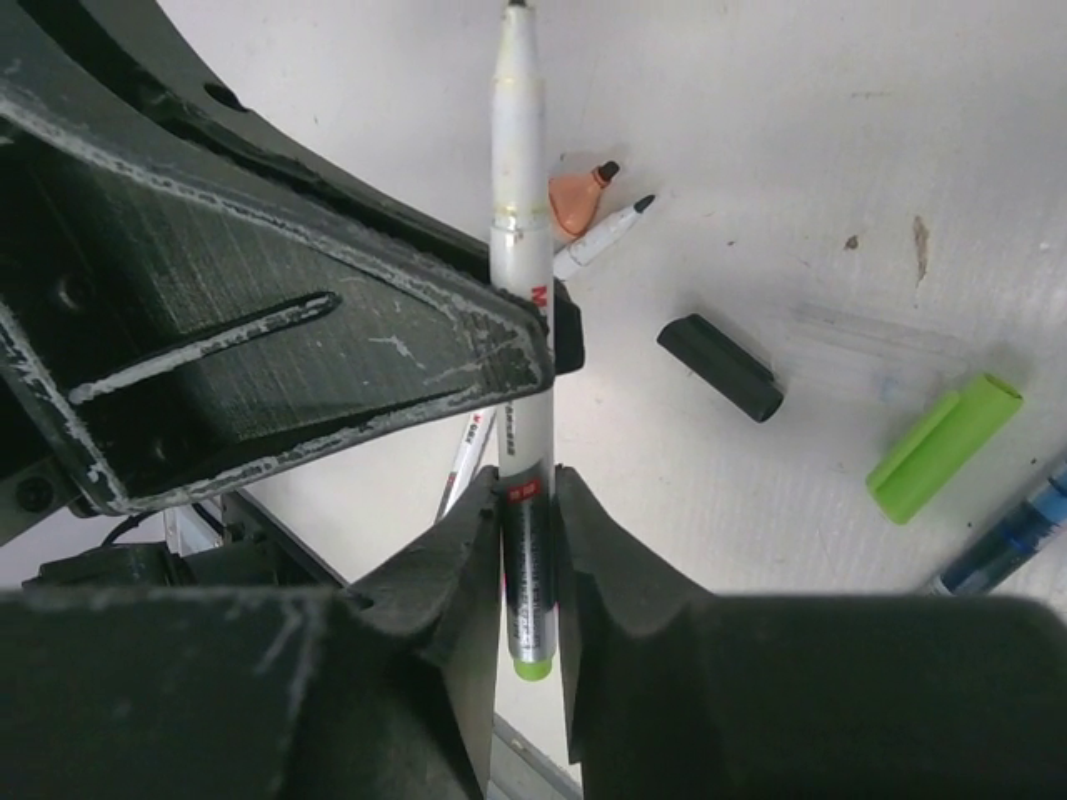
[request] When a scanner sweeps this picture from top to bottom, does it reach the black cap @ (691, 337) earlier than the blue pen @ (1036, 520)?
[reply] yes
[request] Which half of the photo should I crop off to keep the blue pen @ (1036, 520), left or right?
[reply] left
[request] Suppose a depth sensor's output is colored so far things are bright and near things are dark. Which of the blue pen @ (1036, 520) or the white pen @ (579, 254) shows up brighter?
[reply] the white pen
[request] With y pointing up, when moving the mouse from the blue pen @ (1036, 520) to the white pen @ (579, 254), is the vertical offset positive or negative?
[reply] positive
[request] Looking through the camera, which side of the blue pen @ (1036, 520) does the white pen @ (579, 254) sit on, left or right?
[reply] left
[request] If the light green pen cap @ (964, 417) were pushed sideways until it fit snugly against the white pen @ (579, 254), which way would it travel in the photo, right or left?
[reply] left
